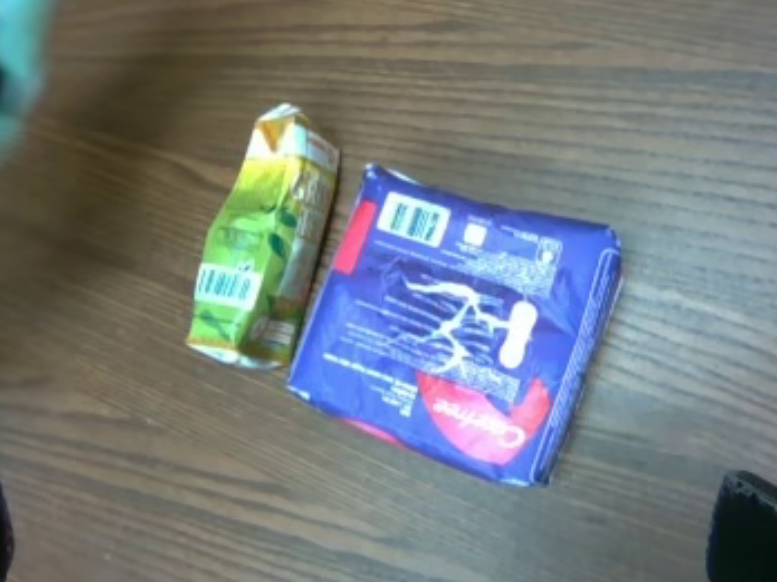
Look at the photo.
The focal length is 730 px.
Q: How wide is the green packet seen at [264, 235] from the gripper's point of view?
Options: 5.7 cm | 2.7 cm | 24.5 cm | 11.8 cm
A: 5.7 cm
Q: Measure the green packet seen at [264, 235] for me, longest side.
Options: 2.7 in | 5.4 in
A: 5.4 in
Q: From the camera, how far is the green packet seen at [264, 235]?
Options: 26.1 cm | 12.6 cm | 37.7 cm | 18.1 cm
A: 37.7 cm
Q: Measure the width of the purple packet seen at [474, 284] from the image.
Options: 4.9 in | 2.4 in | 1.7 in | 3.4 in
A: 4.9 in
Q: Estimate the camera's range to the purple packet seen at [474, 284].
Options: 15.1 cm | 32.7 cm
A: 32.7 cm
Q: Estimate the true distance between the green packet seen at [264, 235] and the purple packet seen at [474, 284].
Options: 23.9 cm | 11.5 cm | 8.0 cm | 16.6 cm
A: 11.5 cm
